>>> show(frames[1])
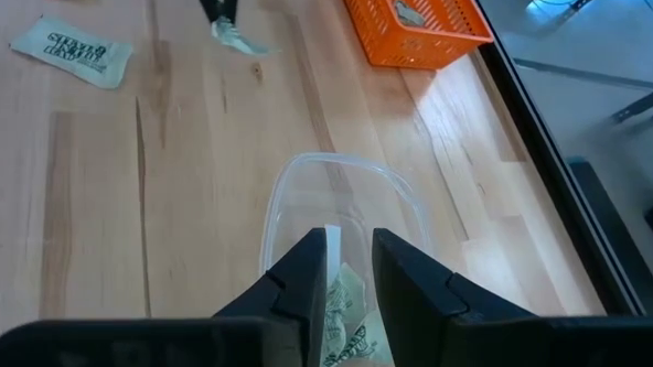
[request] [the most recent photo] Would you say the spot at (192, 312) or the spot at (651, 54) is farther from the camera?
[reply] the spot at (651, 54)
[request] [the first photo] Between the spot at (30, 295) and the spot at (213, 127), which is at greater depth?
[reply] the spot at (213, 127)
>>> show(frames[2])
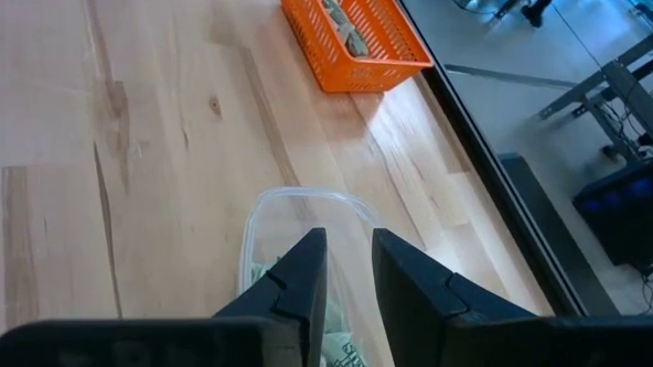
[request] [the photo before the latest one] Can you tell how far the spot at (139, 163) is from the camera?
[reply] 208 mm
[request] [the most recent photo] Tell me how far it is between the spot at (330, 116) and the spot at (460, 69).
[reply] 2376 mm
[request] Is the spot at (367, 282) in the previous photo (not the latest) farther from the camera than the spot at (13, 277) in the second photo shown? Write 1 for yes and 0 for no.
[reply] 1
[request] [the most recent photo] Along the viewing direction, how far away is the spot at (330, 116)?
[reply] 333 mm
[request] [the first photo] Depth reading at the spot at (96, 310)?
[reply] 169 mm
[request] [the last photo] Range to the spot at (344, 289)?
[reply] 253 mm
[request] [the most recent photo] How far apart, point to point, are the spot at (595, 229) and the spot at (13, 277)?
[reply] 2682 mm
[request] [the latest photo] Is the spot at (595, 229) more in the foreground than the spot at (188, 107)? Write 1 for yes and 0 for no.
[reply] 0
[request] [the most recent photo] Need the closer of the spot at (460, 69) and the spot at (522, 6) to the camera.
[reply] the spot at (460, 69)
